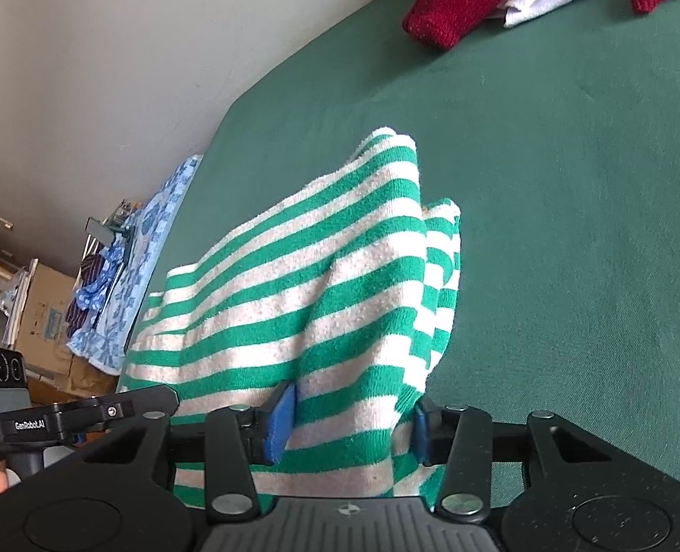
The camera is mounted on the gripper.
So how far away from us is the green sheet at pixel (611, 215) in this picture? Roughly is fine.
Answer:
13 cm or so.
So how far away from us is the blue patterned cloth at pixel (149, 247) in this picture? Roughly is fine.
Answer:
61 cm or so.
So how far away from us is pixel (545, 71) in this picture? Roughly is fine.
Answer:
19 cm or so.
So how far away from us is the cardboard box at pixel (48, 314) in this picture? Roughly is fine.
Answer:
97 cm or so.
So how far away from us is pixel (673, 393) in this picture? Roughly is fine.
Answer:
9 cm or so.
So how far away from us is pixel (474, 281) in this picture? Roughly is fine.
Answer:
17 cm or so.
